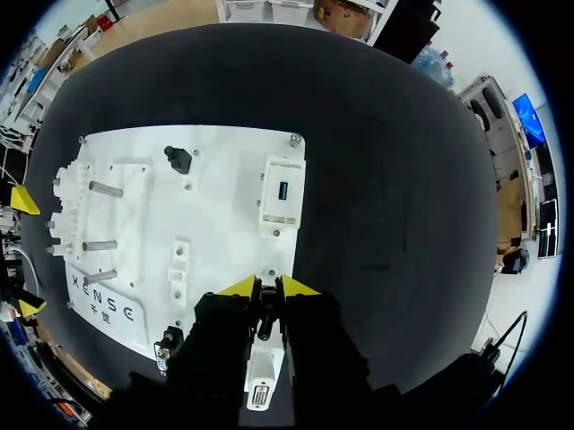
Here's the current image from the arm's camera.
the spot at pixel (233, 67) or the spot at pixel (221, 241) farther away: The spot at pixel (233, 67)
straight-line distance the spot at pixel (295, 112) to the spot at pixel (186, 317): 21.3 centimeters
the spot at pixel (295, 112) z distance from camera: 16.4 centimeters
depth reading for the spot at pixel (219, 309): 7.6 centimeters
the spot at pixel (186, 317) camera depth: 13.2 centimeters
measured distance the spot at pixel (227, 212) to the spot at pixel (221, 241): 2.3 centimeters
